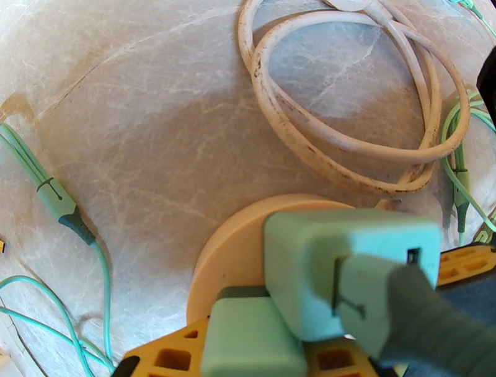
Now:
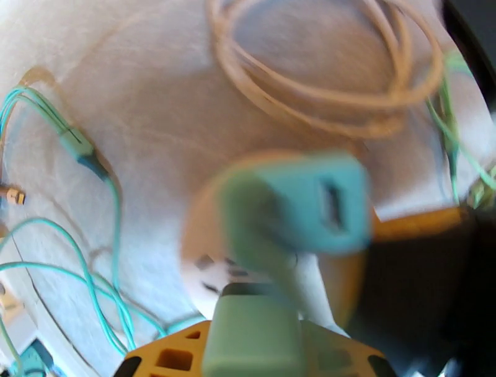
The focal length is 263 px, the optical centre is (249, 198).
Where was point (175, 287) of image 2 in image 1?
hidden
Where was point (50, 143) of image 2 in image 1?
[29, 190]
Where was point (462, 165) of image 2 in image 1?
[468, 215]
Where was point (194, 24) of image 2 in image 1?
[193, 62]
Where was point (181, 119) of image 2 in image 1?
[178, 179]
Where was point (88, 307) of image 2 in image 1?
[78, 364]
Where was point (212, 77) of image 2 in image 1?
[214, 130]
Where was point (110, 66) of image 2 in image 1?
[95, 107]
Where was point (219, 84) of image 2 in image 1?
[222, 139]
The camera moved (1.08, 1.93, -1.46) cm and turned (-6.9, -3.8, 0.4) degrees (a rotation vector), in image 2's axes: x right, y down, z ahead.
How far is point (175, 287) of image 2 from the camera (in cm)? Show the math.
Match in image 1: hidden, so can't triangulate
Depth ~ 15.1 cm
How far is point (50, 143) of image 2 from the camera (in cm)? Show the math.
Match in image 1: (29, 190)
Lens distortion: too large to triangulate
Depth ~ 13.0 cm
